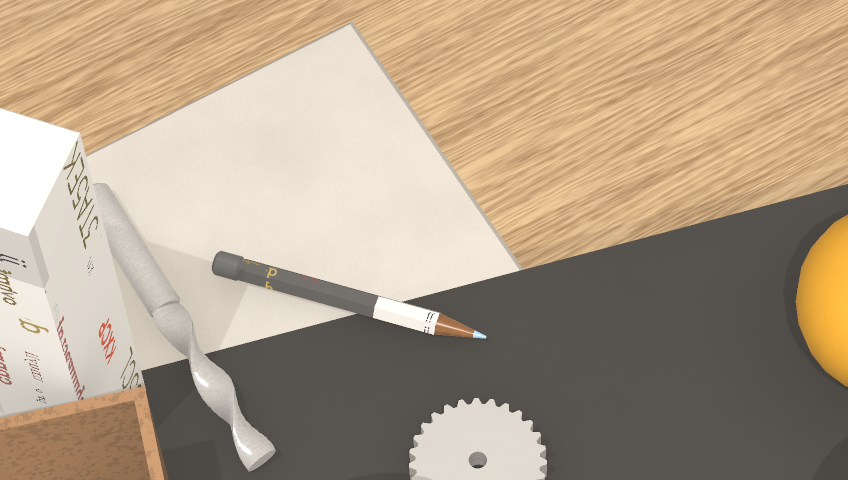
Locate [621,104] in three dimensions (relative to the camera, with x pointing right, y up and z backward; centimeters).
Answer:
(14.1, 9.7, -206.5)

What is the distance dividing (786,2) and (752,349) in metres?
1.119

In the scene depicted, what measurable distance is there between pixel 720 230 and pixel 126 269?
21.2 cm

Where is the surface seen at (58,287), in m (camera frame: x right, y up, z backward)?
(-0.112, -0.014, -0.884)

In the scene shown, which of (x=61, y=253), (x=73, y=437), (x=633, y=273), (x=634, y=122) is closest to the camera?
(x=61, y=253)

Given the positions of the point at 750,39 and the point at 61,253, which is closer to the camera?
the point at 61,253

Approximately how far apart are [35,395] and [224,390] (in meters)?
0.079

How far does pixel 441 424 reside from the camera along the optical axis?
3.255 feet

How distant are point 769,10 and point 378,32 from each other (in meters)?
0.284

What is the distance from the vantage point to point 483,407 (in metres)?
0.995

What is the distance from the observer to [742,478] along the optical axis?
991 mm

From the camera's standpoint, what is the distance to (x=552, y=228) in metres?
2.018

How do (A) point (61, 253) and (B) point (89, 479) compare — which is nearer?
(A) point (61, 253)

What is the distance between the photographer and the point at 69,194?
86.8cm

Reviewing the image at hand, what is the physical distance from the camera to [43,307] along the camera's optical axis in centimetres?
88.4

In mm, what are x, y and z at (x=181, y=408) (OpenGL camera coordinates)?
(-84, -59, -1010)

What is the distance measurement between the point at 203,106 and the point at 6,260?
218 millimetres

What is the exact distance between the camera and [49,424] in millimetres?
929

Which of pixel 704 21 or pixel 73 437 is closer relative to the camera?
pixel 73 437

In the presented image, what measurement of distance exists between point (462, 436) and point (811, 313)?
126 millimetres

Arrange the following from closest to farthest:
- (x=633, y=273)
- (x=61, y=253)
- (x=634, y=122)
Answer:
1. (x=61, y=253)
2. (x=633, y=273)
3. (x=634, y=122)

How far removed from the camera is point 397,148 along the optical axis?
1.059 meters

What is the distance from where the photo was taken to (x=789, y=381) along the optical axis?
100.8 cm
